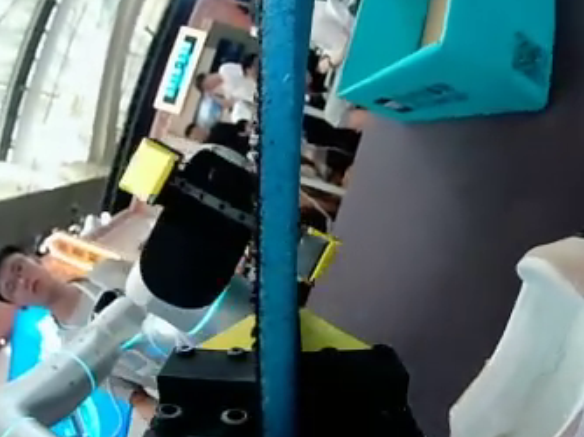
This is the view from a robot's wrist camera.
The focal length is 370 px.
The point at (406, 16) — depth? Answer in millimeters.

About 600 millimeters.

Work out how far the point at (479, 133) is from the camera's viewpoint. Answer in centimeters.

About 41.1 centimeters.

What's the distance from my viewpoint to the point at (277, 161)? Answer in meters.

About 0.057 meters.

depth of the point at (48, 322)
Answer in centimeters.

About 134.2 centimeters.

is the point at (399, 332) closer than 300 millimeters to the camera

No.

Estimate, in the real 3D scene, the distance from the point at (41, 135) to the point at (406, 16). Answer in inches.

About 252.9 inches.

